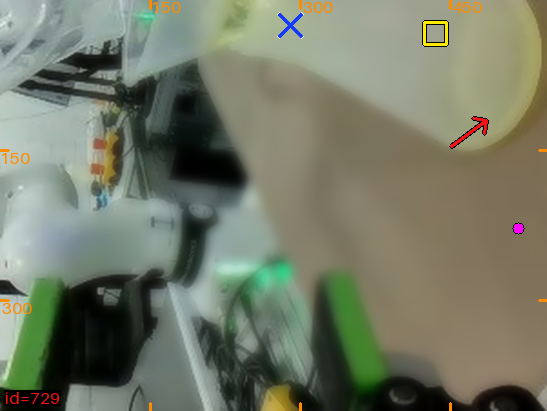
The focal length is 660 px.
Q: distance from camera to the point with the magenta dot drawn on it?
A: Roughly 360 mm.
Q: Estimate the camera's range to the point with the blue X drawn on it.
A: The camera is 311 mm from the point with the blue X drawn on it.
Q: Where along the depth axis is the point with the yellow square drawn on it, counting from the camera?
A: It's about 328 mm away.
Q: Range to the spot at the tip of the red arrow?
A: Estimated at 354 mm.
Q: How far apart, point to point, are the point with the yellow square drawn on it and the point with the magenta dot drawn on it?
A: Straight line: 119 mm.
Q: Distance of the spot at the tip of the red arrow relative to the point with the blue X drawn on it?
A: About 125 mm apart.
